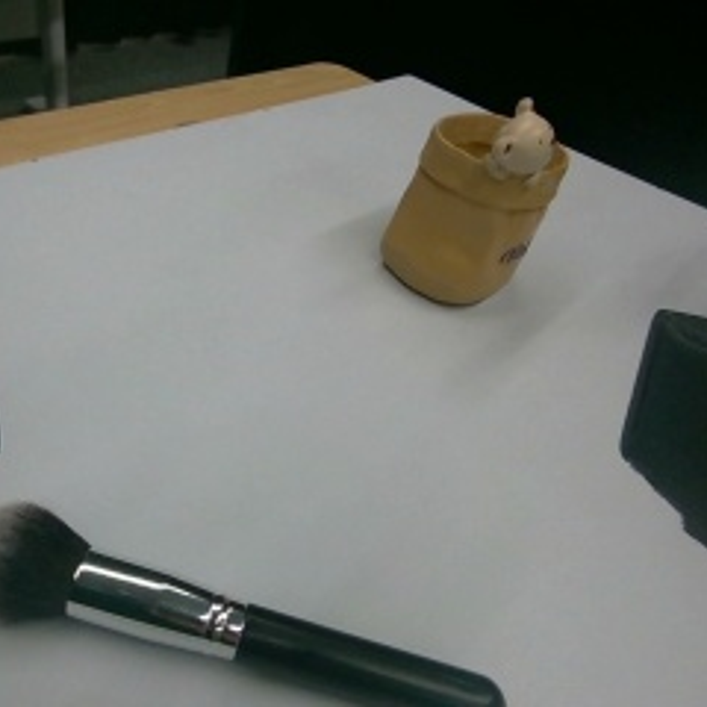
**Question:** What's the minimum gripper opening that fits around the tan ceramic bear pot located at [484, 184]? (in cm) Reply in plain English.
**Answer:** The real-world width of the tan ceramic bear pot located at [484, 184] is close to 6.5 centimetres.

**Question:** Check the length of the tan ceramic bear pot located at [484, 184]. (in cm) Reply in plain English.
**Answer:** The span of the tan ceramic bear pot located at [484, 184] along its longest direction is 10.2 centimetres.

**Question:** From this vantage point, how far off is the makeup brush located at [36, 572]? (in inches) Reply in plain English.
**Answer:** From the lens, the makeup brush located at [36, 572] is about 7.0 inches away.

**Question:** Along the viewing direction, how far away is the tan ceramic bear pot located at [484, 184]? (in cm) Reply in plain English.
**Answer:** The distance between the lens and the tan ceramic bear pot located at [484, 184] is 29.8 centimetres.

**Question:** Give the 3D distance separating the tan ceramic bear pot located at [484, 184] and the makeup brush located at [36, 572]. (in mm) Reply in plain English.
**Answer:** Straight-line distance, the tan ceramic bear pot located at [484, 184] to the makeup brush located at [36, 572]: 250 millimetres.

